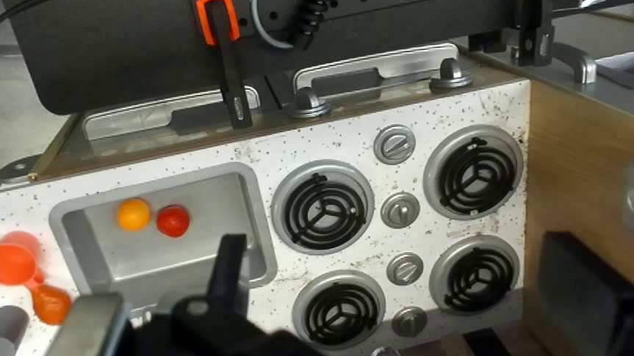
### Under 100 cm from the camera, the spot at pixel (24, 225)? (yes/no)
Yes.

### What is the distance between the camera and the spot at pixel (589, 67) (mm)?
Looks like 635 mm.

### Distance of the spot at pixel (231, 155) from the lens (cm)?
The depth is 62.8 cm.

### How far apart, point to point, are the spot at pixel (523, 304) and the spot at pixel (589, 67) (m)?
Roughly 0.358 m in a straight line.

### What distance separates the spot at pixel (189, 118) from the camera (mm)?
That's 722 mm.

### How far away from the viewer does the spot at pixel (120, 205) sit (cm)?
About 66.2 cm from the camera.

